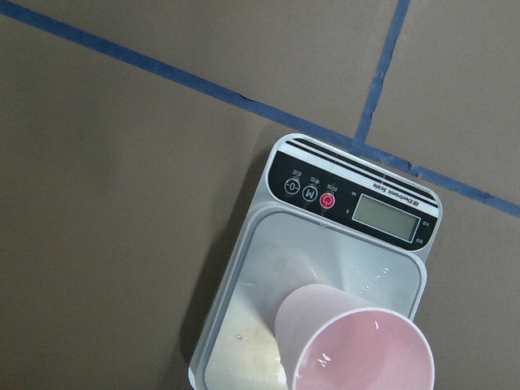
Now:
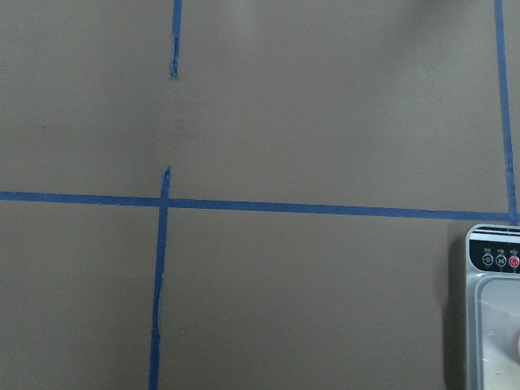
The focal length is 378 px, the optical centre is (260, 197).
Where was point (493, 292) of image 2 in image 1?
[274, 230]
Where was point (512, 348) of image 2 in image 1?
[271, 310]
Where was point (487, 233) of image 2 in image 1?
[305, 150]
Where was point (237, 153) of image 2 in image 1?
out of view
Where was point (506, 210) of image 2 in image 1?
[352, 135]
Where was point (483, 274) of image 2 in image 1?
[276, 203]
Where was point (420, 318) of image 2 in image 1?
[175, 239]
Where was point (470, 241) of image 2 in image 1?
[277, 153]
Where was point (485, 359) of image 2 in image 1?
[228, 314]
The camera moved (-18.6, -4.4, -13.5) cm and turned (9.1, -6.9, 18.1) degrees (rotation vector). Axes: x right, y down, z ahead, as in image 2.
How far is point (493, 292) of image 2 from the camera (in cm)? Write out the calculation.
Match in image 1: (274, 230)
Lens distortion: small
Corrected for the turn = (274, 230) rotated by (-9.1, 6.9, -18.1) degrees = (340, 278)
Parallax in x = 340 - 493 = -153 px
Pixels from centre = 340 - 260 = 80 px
Depth = (focal length * move right - pixels from centre * move ahead) / parallax = (378 * (-18.6) - 80 * (-13.5)) / (-153) = (-7030.8 - (-1080)) / (-153) = -5950.8 / (-153) = 38.9 cm
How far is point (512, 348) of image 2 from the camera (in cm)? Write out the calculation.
Match in image 1: (271, 310)
Lens distortion: small
Corrected for the turn = (271, 310) rotated by (-9.1, 6.9, -18.1) degrees = (366, 363)
Parallax in x = 366 - 512 = -146 px
Pixels from centre = 366 - 260 = 106 px
Depth = (focal length * move right - pixels from centre * move ahead) / parallax = (378 * (-18.6) - 106 * (-13.5)) / (-146) = (-7030.8 - (-1431)) / (-146) = -5599.8 / (-146) = 38.4 cm
